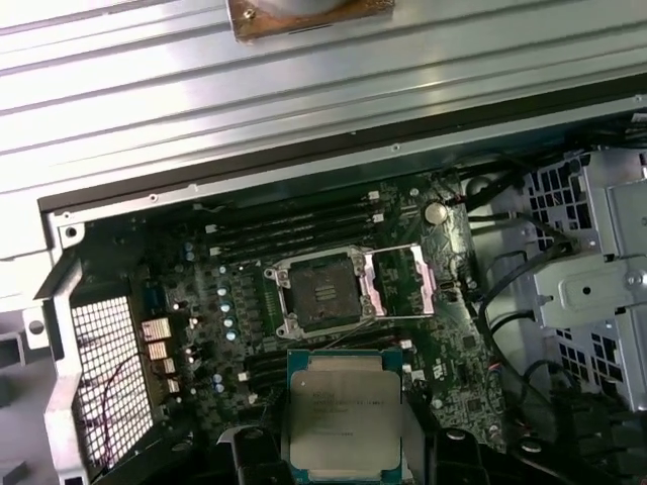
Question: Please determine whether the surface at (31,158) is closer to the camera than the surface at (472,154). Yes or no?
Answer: no

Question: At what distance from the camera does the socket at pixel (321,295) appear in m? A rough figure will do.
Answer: 0.37

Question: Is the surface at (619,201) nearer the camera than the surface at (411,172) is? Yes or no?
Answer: yes

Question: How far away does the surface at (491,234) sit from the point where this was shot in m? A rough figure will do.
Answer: 0.39

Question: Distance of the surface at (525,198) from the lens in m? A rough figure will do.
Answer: 0.38

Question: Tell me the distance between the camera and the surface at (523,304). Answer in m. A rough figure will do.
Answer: 0.38

